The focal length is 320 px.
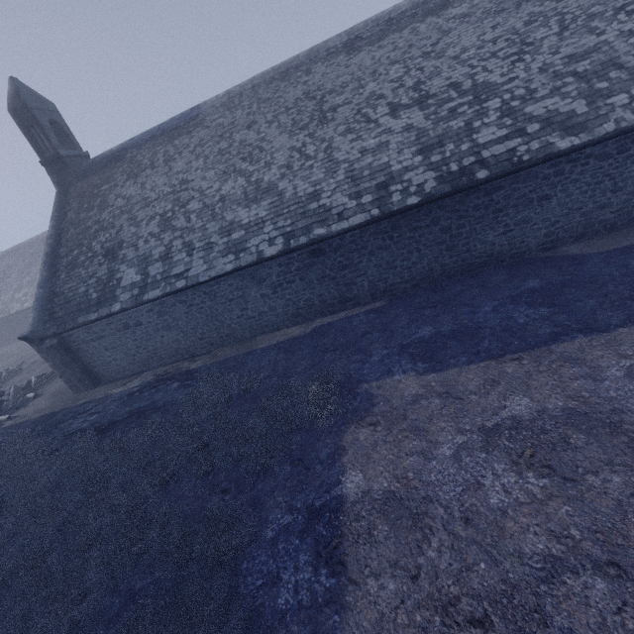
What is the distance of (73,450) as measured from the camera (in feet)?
31.2

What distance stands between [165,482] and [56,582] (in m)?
2.14

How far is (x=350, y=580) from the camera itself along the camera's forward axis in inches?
172

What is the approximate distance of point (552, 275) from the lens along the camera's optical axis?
29.1 feet

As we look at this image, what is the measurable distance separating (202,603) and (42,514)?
571cm

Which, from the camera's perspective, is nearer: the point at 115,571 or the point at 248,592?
the point at 248,592

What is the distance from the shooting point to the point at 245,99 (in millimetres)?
13859

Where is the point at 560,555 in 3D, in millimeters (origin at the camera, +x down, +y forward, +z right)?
(2864, 3811, 2923)

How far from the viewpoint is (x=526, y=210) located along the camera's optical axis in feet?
31.6

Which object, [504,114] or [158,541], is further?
[504,114]

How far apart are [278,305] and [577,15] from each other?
1336cm

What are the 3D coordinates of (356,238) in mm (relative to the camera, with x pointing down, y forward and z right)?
(-2593, 10438, 1288)

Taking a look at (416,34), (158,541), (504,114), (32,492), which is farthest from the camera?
(416,34)

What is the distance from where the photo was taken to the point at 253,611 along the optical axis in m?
4.46

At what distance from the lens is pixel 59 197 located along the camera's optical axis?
15.7 meters

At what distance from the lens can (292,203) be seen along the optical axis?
11.1m

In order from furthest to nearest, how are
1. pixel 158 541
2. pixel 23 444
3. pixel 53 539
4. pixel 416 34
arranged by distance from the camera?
pixel 416 34 > pixel 23 444 > pixel 53 539 > pixel 158 541

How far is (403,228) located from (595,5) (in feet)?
29.7

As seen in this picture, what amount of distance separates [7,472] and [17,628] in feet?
21.9

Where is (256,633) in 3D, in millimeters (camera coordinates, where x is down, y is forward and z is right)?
(4220, 4227, -812)

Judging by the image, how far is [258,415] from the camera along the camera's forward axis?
7789 mm

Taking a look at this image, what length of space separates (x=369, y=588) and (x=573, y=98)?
12840 mm

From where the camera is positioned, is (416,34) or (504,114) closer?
(504,114)
